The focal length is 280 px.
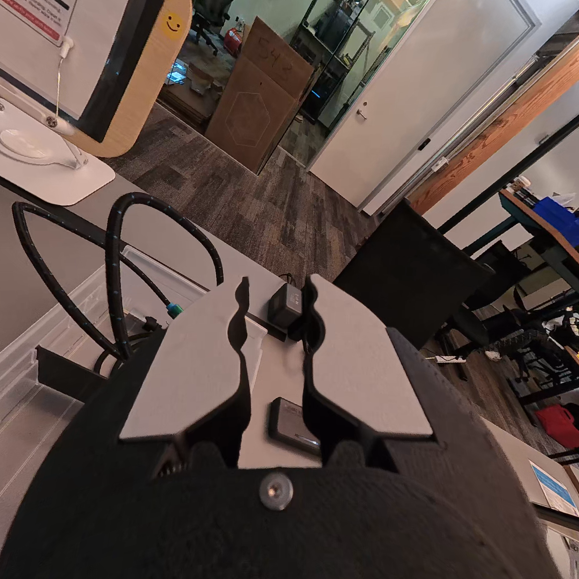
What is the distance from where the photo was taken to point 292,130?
477.5 cm

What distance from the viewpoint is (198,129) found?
2.608 m

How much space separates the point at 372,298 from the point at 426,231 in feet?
0.787

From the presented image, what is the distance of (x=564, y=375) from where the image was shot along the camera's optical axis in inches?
155.66

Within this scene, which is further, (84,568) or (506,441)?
(506,441)

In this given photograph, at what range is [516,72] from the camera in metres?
3.091

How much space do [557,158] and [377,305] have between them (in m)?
5.047

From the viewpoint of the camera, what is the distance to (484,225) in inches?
181.34

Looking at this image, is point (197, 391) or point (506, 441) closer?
point (197, 391)

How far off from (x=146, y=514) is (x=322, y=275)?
2.331m

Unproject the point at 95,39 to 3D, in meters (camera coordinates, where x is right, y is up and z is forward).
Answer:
(-0.223, 0.287, 0.322)

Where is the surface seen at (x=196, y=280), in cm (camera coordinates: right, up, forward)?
(-17.3, 1.6, 51.2)

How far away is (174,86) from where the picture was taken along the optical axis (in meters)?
2.512

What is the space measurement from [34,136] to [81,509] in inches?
25.47

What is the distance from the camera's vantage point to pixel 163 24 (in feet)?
1.071

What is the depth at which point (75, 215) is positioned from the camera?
1.432 ft

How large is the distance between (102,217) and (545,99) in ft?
9.951

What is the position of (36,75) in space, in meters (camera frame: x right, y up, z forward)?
(-0.297, 0.250, 0.324)

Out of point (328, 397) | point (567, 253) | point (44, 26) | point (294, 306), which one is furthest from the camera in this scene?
point (567, 253)

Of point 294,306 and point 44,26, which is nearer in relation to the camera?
point 44,26

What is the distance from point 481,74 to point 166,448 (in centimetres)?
445.2

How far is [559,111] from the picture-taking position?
376.2 cm

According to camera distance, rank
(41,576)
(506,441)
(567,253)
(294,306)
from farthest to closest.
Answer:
1. (567,253)
2. (506,441)
3. (294,306)
4. (41,576)
